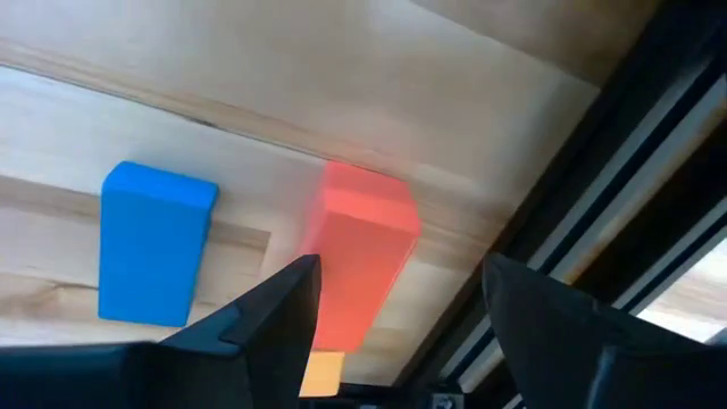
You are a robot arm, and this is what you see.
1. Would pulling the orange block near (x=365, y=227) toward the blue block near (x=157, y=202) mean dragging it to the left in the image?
yes
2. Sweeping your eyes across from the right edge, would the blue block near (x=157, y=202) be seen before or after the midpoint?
after
